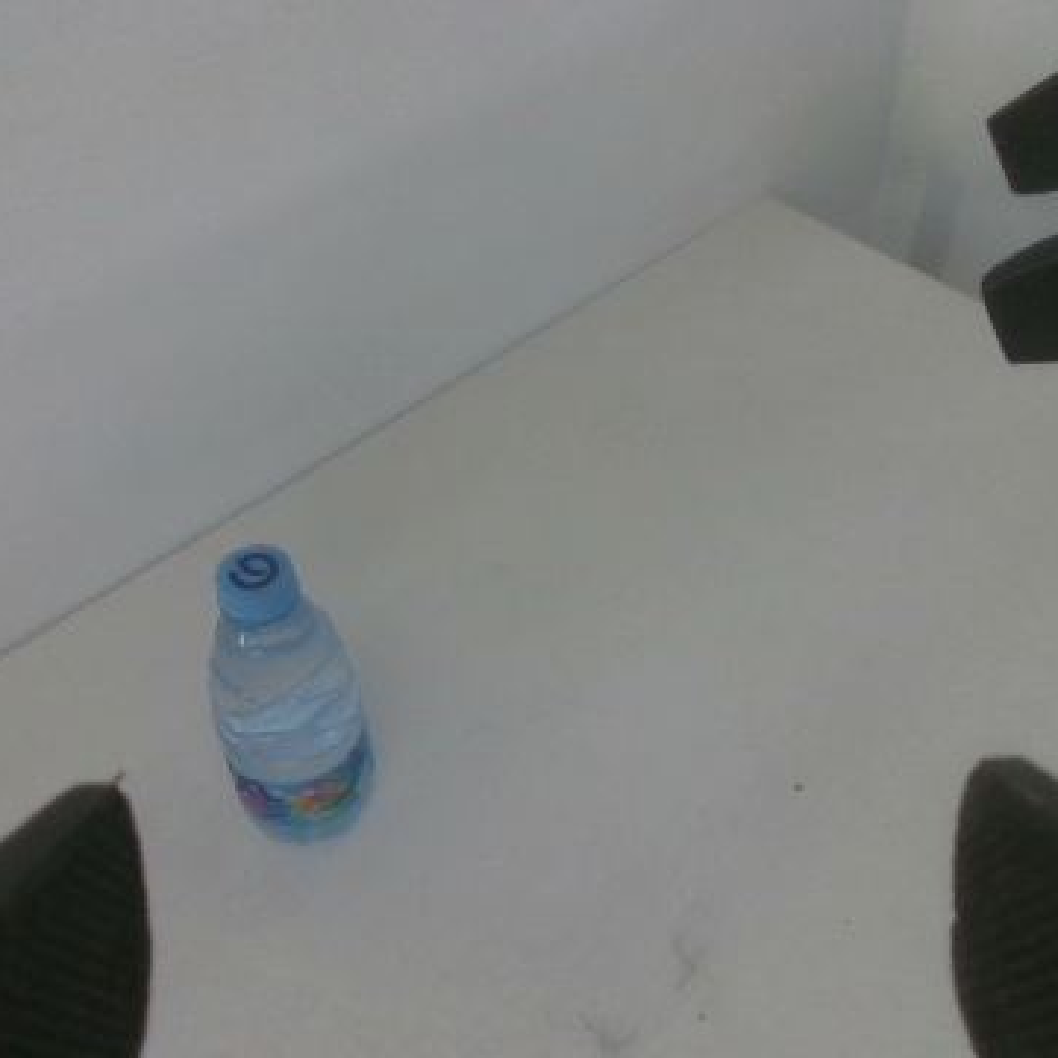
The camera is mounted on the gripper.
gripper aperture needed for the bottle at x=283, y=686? ~6.2 centimeters.
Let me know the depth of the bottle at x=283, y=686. ~54.2 centimeters.
